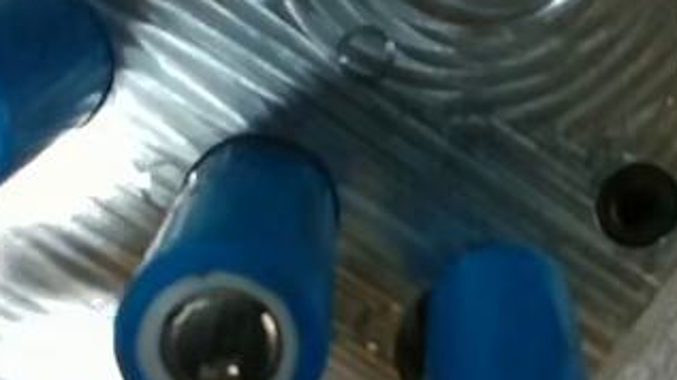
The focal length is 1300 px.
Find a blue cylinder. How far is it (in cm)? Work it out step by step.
Pixel: (225, 312)
Opposite edges: (135, 277), (332, 295)
Size in pixels = √((332 − 135)² + (295 − 277)²) = 198 px
Actual size ≈ 1.8 cm
Distance = focal length × actual size ÷ size in pixels = 1300 × 1.8 ÷ 198 = 11.8 cm
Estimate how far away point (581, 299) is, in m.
0.158
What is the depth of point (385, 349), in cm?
15.7
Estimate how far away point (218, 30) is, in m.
0.146
